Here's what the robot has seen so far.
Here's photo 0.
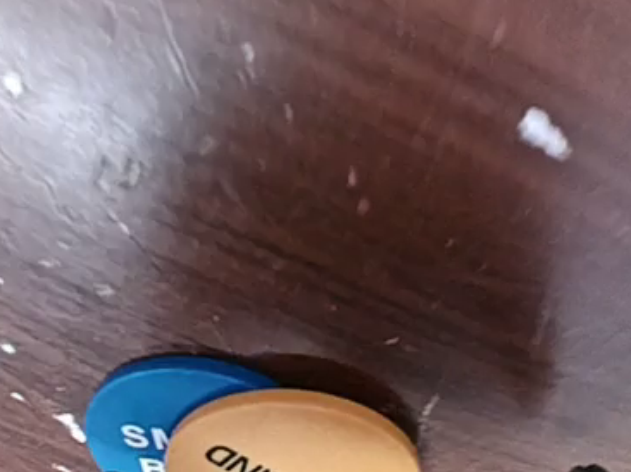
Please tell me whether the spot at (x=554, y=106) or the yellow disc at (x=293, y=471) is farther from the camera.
yellow disc at (x=293, y=471)
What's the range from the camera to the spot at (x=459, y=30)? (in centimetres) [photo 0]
7.0
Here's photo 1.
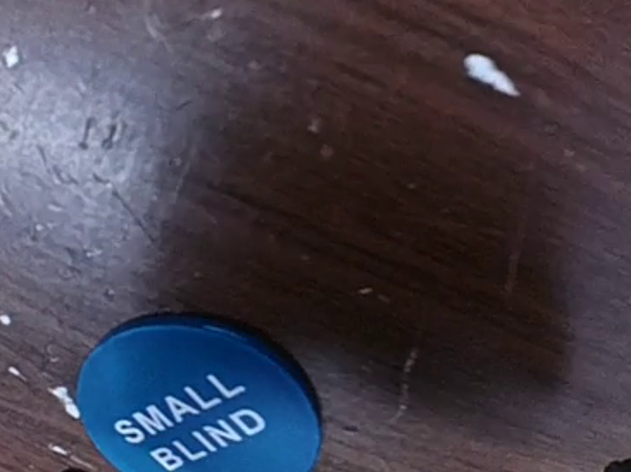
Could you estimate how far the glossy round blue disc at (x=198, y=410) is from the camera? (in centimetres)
10.8
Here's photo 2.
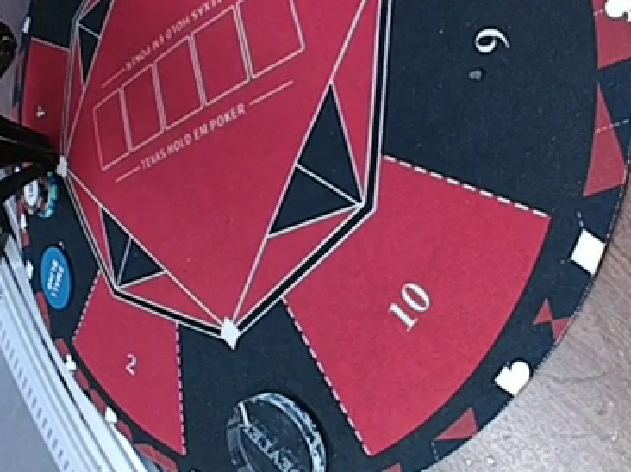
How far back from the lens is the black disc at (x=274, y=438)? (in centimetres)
29.2
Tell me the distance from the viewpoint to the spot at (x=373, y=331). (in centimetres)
25.7
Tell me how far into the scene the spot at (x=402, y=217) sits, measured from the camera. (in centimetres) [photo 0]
8.3
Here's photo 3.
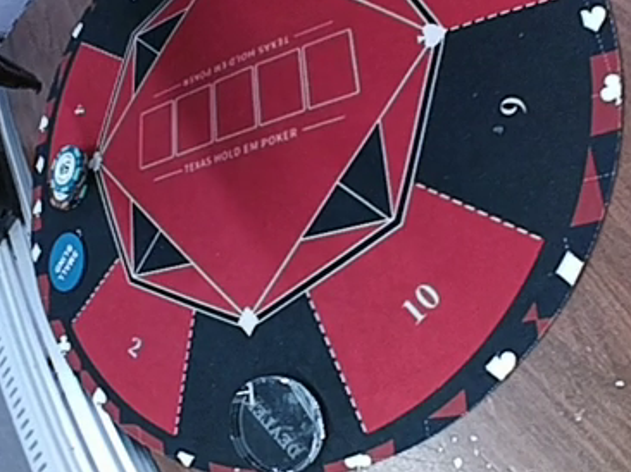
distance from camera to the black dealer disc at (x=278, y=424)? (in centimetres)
32.8
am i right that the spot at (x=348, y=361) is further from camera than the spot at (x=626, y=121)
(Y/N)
Y
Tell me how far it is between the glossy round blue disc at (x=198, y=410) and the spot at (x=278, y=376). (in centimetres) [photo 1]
1.8
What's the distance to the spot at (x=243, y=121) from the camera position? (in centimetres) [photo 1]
8.7
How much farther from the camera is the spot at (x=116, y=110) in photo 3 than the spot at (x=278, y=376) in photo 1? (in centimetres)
35.0
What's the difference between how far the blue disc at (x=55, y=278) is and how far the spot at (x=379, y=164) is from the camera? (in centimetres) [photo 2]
18.0
